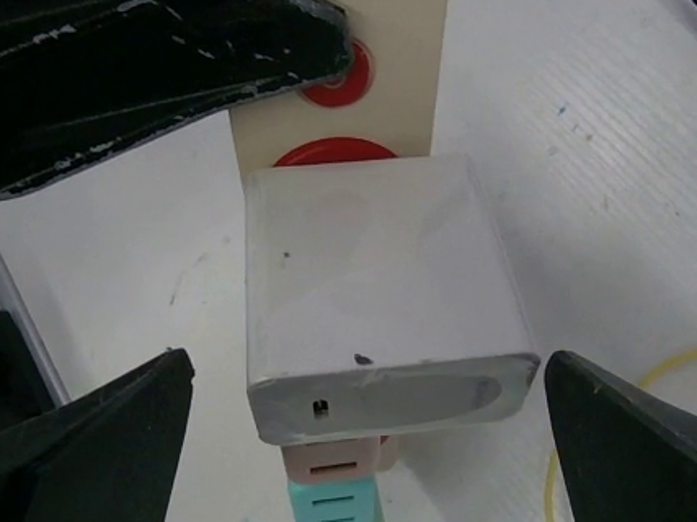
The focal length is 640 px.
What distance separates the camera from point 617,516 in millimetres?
103

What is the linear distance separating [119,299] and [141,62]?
1.093ft

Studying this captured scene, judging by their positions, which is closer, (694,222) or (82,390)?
(694,222)

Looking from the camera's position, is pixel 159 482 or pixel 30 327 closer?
pixel 159 482

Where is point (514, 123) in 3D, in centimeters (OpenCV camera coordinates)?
(7.7, -6.4, 29.8)

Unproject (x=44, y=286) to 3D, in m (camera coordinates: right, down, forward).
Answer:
(-0.219, 0.019, 0.469)

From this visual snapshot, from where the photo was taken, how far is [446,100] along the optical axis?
31.8 cm

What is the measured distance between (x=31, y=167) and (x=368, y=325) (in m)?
0.071

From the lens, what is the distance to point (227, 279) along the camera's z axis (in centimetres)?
37.9

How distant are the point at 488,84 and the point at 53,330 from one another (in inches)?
13.44

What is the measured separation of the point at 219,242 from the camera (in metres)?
0.385

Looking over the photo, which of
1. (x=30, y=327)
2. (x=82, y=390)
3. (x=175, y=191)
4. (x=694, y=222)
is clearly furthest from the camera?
(x=30, y=327)

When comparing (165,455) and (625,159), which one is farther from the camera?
(625,159)

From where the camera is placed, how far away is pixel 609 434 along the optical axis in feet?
0.349

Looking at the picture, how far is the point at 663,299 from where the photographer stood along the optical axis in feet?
0.842

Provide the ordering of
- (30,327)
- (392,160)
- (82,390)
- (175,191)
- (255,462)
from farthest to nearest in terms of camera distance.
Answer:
(30,327) > (82,390) > (175,191) > (255,462) > (392,160)

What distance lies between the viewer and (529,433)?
0.914 feet

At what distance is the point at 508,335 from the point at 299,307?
39mm

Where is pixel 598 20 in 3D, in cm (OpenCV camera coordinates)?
(11.1, -10.7, 28.3)

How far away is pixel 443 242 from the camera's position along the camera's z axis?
132mm

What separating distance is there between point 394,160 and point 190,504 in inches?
11.86

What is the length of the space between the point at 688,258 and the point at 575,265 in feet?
0.147

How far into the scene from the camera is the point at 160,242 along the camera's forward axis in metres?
0.411
